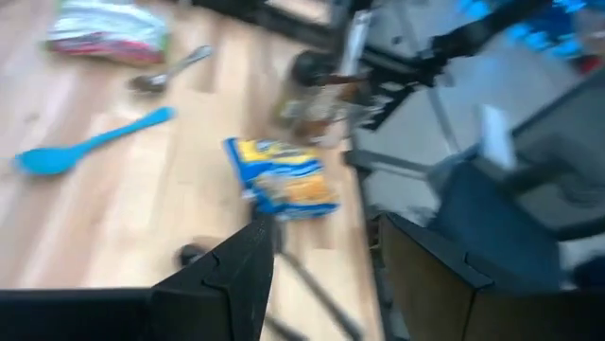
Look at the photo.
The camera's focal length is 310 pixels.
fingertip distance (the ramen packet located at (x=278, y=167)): 0.285 m
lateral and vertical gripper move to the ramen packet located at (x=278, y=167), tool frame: left: 0.044 m; down: 0.070 m
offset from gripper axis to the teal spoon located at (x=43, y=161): left: 0.280 m; down: 0.039 m
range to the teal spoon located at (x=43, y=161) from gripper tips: 0.345 m
